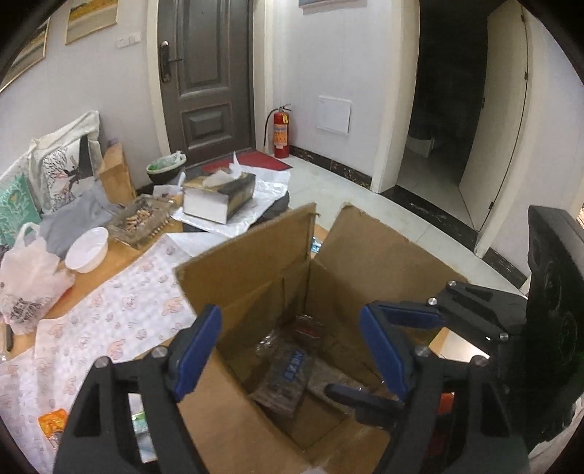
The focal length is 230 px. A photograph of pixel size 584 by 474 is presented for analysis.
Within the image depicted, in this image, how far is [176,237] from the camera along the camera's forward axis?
1.276ft

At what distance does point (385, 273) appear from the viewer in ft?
0.648

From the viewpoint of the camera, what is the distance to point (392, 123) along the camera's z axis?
3.895 ft

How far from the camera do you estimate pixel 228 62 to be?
4.765ft

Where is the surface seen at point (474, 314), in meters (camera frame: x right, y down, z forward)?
(0.125, 0.046, 0.109)

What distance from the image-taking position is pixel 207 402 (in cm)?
12.9

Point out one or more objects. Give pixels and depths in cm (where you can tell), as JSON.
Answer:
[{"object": "open cardboard box", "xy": [256, 277], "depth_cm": 20.0}, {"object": "flowered cloth", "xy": [110, 314], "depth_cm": 29.1}, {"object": "red-labelled pack", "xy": [308, 328], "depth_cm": 28.1}, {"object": "white bowl", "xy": [87, 250]}, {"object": "tissue box", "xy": [219, 197], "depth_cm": 37.9}, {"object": "plastic bag", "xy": [26, 277]}]

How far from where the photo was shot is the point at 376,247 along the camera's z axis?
0.206m

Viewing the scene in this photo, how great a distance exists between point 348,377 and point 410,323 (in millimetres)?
143

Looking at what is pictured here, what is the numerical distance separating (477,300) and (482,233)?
1.459 meters

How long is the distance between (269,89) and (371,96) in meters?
1.001

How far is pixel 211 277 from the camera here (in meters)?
0.161

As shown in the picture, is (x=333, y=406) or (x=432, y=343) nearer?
(x=333, y=406)

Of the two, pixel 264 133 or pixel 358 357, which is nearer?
pixel 358 357

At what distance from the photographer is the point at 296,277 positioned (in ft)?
0.806

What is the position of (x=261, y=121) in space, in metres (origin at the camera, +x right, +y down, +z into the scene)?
(-0.291, -1.228, 1.926)

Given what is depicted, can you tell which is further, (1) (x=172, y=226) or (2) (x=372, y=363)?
(1) (x=172, y=226)
